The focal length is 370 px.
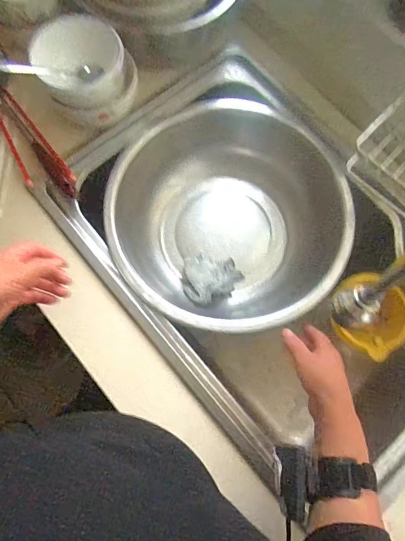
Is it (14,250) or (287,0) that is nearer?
(14,250)

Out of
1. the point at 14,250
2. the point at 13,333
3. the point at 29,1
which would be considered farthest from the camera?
the point at 29,1

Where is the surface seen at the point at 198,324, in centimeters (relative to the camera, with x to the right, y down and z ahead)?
(-0.6, 8.2, 56.3)

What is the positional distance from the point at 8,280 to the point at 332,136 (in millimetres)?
532

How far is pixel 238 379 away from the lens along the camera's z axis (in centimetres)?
70.9

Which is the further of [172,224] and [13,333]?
[172,224]

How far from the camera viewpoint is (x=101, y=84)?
1.734 ft

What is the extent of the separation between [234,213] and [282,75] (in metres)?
0.249

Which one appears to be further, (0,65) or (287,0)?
(287,0)

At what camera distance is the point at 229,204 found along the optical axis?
0.707 m

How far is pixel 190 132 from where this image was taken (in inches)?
25.55

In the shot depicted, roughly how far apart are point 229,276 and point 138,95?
13.48 inches

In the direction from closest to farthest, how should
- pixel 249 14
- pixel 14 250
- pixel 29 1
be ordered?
pixel 14 250, pixel 29 1, pixel 249 14

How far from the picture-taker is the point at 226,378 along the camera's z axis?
0.710 meters

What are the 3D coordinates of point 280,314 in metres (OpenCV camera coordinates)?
(0.116, 0.066, 0.554)

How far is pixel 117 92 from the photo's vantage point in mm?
546

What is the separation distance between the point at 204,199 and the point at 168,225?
0.085 meters

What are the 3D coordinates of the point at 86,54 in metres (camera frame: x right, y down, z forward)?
(-0.170, -0.317, 0.547)

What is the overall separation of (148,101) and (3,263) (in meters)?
0.387

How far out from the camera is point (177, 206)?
69.7cm

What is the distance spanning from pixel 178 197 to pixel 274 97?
24.6 cm

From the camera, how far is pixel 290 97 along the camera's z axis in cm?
64.8

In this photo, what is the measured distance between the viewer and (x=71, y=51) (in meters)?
0.540
